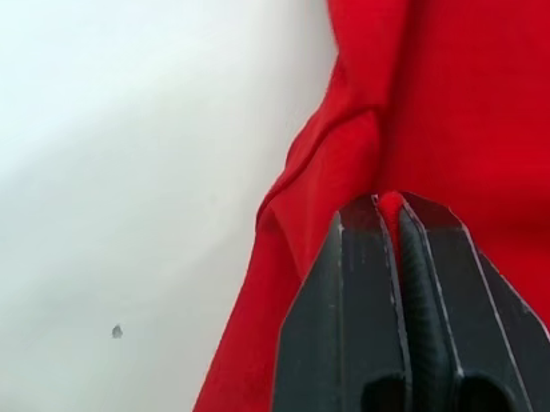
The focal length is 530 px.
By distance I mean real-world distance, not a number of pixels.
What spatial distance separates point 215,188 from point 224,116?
0.077 ft

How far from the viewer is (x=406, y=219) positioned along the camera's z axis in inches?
3.09

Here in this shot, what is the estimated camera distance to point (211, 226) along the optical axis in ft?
0.48

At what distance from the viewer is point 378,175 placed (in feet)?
0.35

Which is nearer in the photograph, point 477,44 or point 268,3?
point 477,44

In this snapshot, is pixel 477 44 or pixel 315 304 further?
pixel 477 44

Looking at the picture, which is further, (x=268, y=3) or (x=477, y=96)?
(x=268, y=3)

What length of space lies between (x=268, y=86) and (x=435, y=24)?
2.23 inches

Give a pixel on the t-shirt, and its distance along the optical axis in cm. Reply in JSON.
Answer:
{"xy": [541, 87], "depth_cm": 10.6}

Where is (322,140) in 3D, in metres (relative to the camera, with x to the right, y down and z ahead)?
(0.010, -0.013, 0.106)

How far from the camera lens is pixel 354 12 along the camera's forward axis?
4.51 inches

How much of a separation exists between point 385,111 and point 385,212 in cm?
3.2

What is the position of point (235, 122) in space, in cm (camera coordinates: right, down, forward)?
(-1.1, -2.5, 15.6)

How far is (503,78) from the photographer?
0.11 meters

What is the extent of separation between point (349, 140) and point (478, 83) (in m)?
0.03

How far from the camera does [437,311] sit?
62 mm

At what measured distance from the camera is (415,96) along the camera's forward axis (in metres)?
0.11

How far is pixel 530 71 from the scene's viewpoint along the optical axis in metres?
0.11
